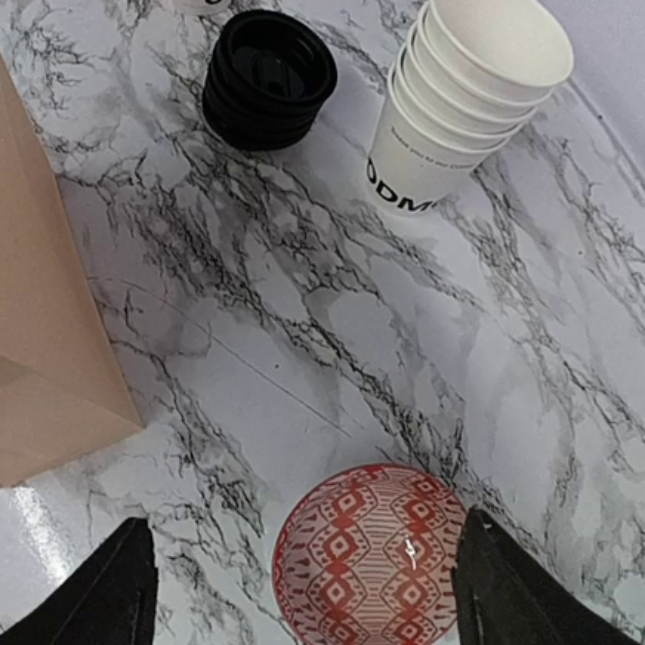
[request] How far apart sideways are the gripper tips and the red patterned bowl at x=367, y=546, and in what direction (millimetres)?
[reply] 41 millimetres to the right.
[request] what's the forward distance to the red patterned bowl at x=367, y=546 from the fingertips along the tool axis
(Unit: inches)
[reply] 5.1 inches.
